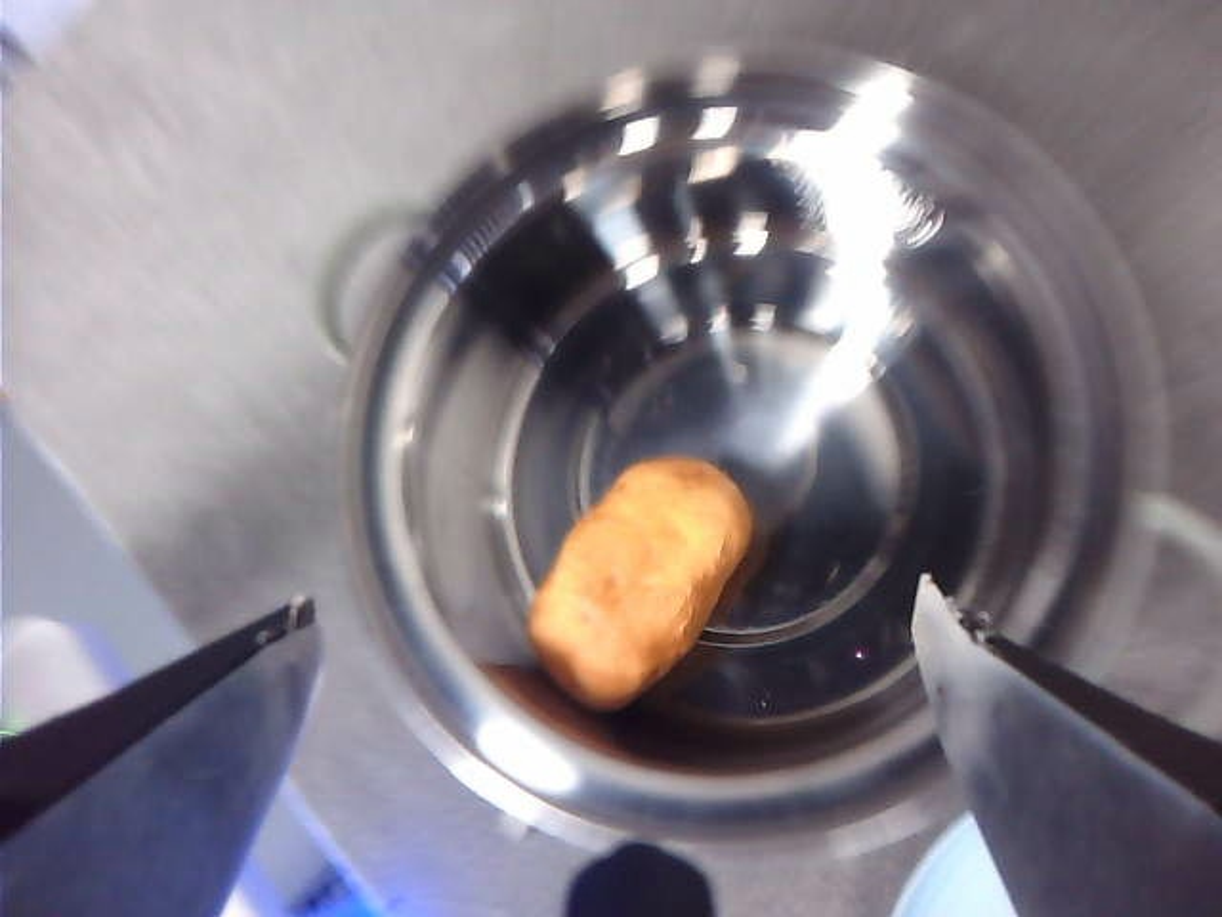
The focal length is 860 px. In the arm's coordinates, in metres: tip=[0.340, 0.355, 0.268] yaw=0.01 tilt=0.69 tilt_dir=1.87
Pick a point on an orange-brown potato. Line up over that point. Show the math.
Orange-brown potato: pixel (640, 579)
Going straight down, the gripper lands at: (740, 671)
Error right in the picture ≈ -0.027 m
Error up in the picture ≈ 0.027 m
Picture right, in the arm's axes = (cos(yaw), sin(yaw)) = (cos(0.01), sin(0.01)) = (1.000, 0.010)
Picture up, in the arm's axes = (-sin(yaw), cos(yaw)) = (-0.010, 1.000)
Move = error right × picture right + error up × picture up = -0.027 × (1.000, 0.010) + 0.027 × (-0.010, 1.000) = (-0.027, 0.027) m
New position = tip + move = (0.340, 0.355) + (-0.027, 0.027) = (0.313, 0.382) m
Length of the move = √((-0.027)² + 0.027²) = 0.038 m
Lined up before the move (within 0.02 m)? 0.038 ≥ 0.02, so no
